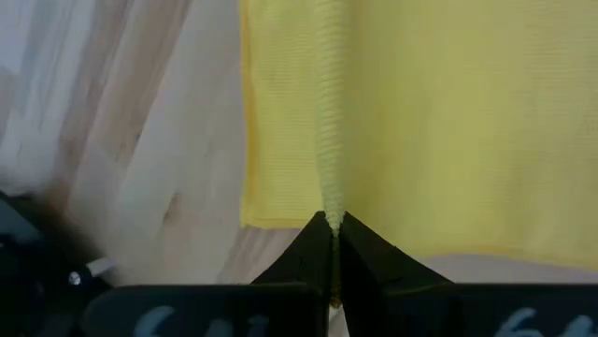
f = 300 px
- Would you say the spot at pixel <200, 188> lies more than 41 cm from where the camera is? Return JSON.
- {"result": false}
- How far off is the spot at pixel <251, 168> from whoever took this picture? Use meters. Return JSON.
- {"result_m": 0.190}
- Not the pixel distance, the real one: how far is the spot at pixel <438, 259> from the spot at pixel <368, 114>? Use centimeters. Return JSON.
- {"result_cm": 8.7}
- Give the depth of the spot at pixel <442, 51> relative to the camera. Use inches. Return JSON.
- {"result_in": 5.9}
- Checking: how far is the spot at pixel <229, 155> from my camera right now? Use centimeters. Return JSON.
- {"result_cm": 19.6}
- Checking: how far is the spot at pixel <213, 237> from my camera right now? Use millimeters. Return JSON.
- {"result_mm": 208}
